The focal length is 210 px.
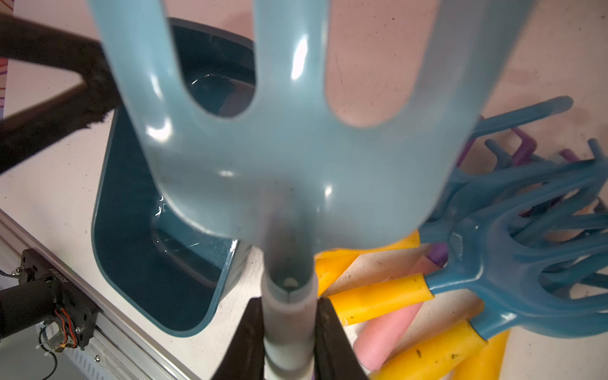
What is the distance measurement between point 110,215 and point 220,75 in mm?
189

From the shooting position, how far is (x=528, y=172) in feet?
0.430

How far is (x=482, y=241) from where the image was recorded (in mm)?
128

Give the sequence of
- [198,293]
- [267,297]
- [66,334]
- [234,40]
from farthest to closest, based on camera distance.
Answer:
[66,334] > [198,293] > [234,40] > [267,297]

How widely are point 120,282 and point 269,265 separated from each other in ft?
0.749

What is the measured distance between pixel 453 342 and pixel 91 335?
1.592 ft

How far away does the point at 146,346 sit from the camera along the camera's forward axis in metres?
0.297

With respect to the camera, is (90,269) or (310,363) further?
(90,269)

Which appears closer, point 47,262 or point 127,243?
point 127,243

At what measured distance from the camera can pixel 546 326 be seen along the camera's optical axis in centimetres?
12.7

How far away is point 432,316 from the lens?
7.18 inches

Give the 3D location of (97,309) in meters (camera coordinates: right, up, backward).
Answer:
(-0.305, -0.173, -0.328)

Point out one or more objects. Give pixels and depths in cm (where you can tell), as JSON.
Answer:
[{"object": "storage box", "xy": [132, 230], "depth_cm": 25.6}, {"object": "rake", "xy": [296, 181]}]

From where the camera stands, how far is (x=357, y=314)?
16.9cm

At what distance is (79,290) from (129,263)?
0.200m

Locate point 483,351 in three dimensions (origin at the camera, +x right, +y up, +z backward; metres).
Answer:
(0.135, -0.108, -0.152)

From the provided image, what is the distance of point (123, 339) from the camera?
1.024ft

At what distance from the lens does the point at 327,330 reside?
0.236ft
